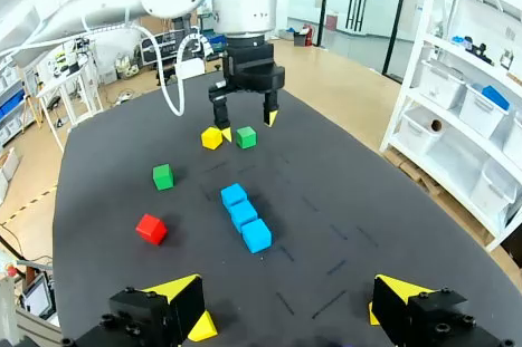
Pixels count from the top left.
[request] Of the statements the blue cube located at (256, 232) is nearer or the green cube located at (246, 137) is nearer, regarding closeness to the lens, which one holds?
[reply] the blue cube is nearer
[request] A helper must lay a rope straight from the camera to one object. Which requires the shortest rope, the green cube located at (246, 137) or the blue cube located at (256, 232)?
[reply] the blue cube
